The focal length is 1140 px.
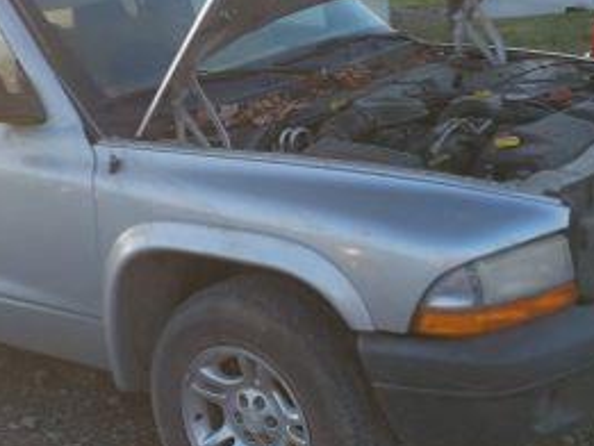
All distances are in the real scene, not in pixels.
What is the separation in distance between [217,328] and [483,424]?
790 mm

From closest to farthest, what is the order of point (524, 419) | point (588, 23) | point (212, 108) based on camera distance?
point (524, 419) → point (212, 108) → point (588, 23)

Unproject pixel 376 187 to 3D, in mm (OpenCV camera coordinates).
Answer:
(205, -91, 2962)

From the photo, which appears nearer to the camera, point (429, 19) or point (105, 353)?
point (105, 353)

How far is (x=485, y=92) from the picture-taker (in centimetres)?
390

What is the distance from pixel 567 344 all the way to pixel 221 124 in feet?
4.20

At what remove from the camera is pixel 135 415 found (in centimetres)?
429

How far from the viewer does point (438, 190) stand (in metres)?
2.92

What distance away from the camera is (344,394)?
9.91 feet

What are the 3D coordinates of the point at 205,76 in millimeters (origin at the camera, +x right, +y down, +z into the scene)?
(-312, -500, 3886)

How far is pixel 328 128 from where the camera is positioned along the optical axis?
3.51 m

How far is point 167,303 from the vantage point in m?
3.52

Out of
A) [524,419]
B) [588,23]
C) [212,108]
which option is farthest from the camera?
[588,23]

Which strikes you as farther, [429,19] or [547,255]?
[429,19]

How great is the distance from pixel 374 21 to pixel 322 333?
1962 millimetres

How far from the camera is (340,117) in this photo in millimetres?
3571

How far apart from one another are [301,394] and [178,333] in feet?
1.46

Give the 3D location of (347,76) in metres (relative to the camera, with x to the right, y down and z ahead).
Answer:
(0.18, -0.52, 4.06)

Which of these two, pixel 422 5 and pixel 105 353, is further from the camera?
pixel 422 5

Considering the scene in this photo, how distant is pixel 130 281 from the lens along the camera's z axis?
3.47 meters

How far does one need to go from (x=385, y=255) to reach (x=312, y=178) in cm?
34

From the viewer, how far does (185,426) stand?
3392 millimetres

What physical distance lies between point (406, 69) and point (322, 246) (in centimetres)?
148
